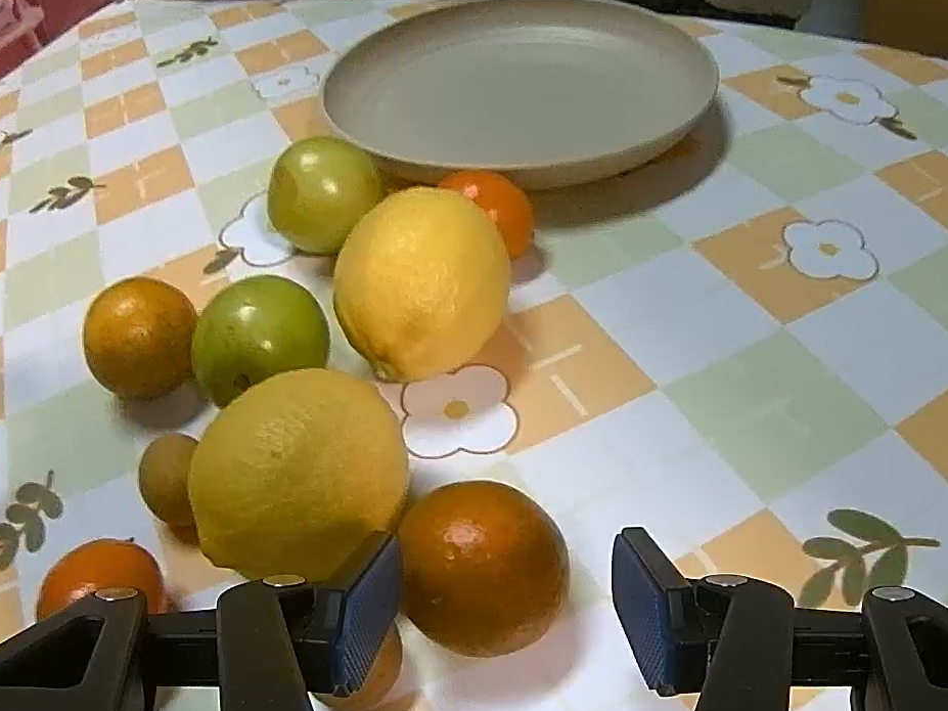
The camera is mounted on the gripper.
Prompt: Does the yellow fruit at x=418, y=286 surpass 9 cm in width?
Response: no

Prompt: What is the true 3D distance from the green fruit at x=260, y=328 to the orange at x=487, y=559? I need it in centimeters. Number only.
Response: 11

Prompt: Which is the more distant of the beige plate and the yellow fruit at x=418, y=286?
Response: beige plate

